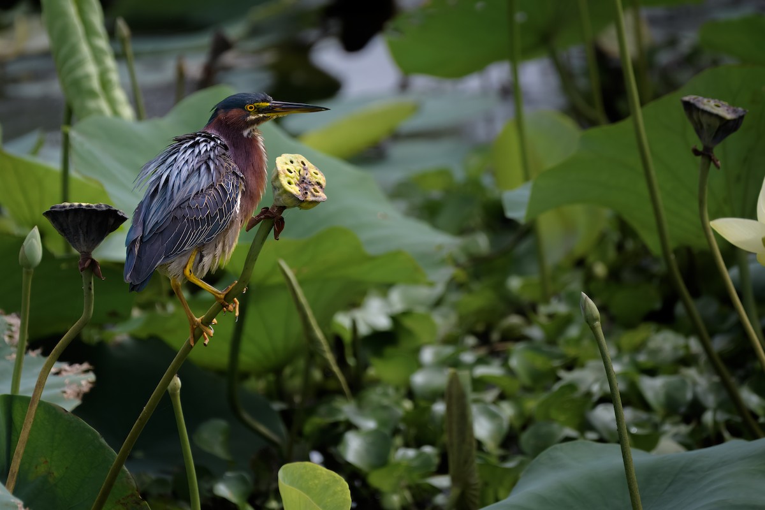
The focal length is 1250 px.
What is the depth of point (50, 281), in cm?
183.5
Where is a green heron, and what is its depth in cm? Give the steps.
Pixel: (203, 198)
Edge pixels: (138, 290), (260, 92)
Size in pixels = sqrt((260 - 138)^2 + (290 - 92)^2) = 233 px
Physical size: about 22.8 cm
Depth = focal length * physical size / size in pixels = 1250 * 22.8 / 233 = 122.3 cm
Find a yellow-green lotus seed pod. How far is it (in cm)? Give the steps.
Pixel: (298, 183)
Edge pixels: (276, 158), (318, 203)
Size in pixels = sqrt((318 - 276)^2 + (203 - 158)^2) = 62 px
Physical size: about 5.5 cm
Depth = focal length * physical size / size in pixels = 1250 * 5.5 / 62 = 110.9 cm
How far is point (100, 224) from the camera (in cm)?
117.4
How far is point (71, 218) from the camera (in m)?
1.165
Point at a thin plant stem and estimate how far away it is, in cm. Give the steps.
Pixel: (45, 375)
Edge pixels: (5, 487), (92, 271)
Size in pixels = sqrt((92 - 5)^2 + (487 - 271)^2) = 233 px
Physical size: about 23.9 cm
Depth = focal length * physical size / size in pixels = 1250 * 23.9 / 233 = 128.2 cm
